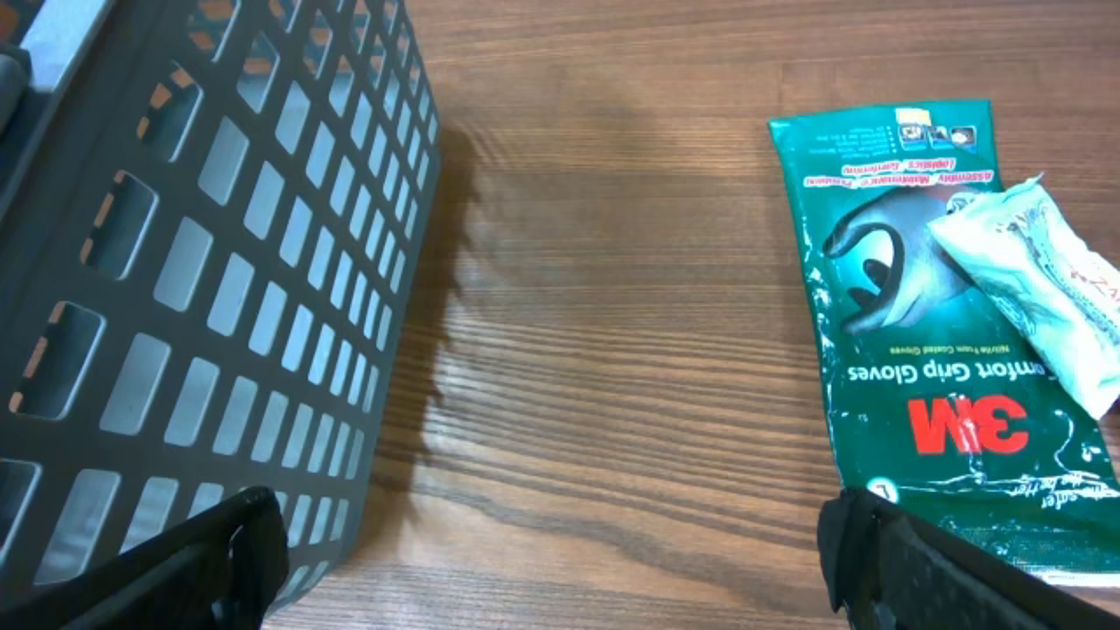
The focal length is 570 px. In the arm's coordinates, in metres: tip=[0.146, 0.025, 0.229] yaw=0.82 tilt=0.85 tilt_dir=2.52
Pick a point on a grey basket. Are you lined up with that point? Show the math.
Grey basket: at (219, 154)
Spot straight below the gripper: (618, 537)
Error right in the image ~ -0.113 m
Error up in the image ~ 0.107 m
Image right, in the arm's axes = (cos(yaw), sin(yaw)) = (cos(0.82), sin(0.82)) = (0.682, 0.731)
Image up, in the arm's axes = (-sin(yaw), cos(yaw)) = (-0.731, 0.682)
Move = error right * image right + error up * image up = -0.113 * (0.682, 0.731) + 0.107 * (-0.731, 0.682) = (-0.155, -0.010) m
Goal = tip + move = (0.146, 0.025) + (-0.155, -0.010) = (-0.009, 0.015) m
Distance to move = sqrt((-0.155)**2 + (-0.010)**2) = 0.155 m
Lined up (within 0.02 m)? 0.155 >= 0.02, so no
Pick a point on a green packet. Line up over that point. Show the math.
Green packet: at (966, 438)
Spot straight below the gripper: (618, 537)
Error right in the image ~ 0.188 m
Error up in the image ~ 0.049 m
Image right, in the arm's axes = (cos(yaw), sin(yaw)) = (cos(0.82), sin(0.82)) = (0.682, 0.731)
Image up, in the arm's axes = (-sin(yaw), cos(yaw)) = (-0.731, 0.682)
Move = error right * image right + error up * image up = 0.188 * (0.682, 0.731) + 0.049 * (-0.731, 0.682) = (0.092, 0.171) m
Goal = tip + move = (0.146, 0.025) + (0.092, 0.171) = (0.238, 0.196) m
Distance to move = sqrt(0.092**2 + 0.171**2) = 0.194 m
Already lined up (within 0.02 m)? 0.194 >= 0.02, so no
